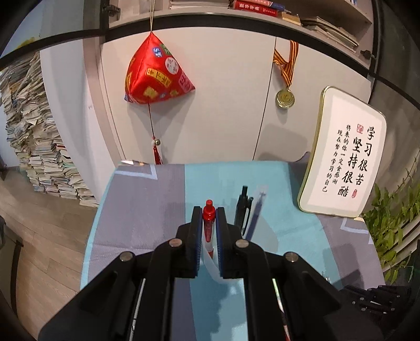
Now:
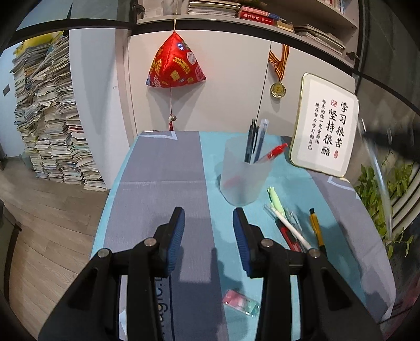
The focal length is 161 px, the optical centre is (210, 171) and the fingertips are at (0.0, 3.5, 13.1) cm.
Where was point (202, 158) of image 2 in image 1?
[185, 204]
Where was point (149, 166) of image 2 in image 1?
[126, 215]
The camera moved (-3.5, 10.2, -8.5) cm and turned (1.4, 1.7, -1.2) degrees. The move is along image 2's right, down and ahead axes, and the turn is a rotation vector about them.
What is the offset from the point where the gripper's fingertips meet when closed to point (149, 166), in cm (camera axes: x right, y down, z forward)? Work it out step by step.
In image 1: (126, 215)
Lens distortion: too large to triangulate
Depth by eye ≈ 31.4 cm
Right of the camera ≈ -12.6 cm
Down from the camera ≈ -0.9 cm
Offset = (right, down, depth) - fingertips = (-12.6, -0.9, 31.4) - (0.0, 3.5, 13.1) = (-12.6, -4.4, 18.3) cm
Between the fingers? no
